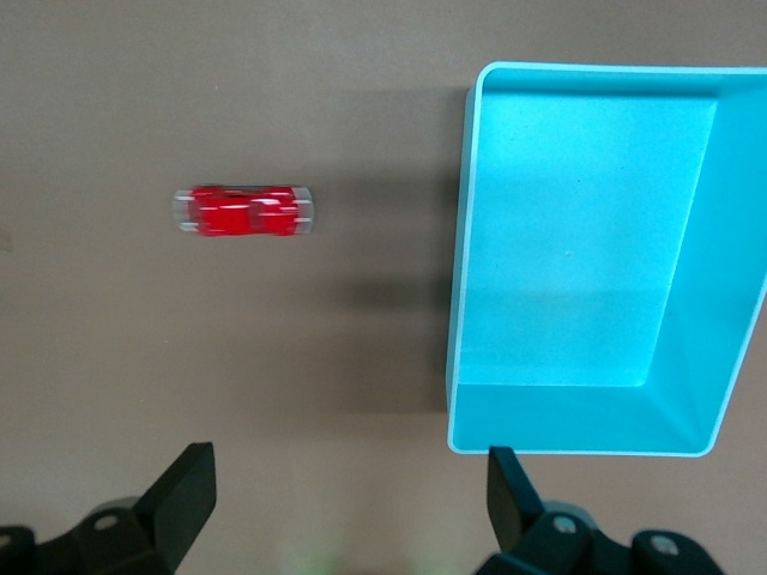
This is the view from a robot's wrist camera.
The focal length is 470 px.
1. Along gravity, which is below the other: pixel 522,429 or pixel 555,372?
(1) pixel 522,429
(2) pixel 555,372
(2) pixel 555,372
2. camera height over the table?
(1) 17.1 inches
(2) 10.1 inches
(1) 17.1 inches
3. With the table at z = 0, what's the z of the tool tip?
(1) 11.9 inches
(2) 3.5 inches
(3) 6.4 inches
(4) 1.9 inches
(1) 11.9 inches
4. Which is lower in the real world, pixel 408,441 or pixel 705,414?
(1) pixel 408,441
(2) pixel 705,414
(1) pixel 408,441
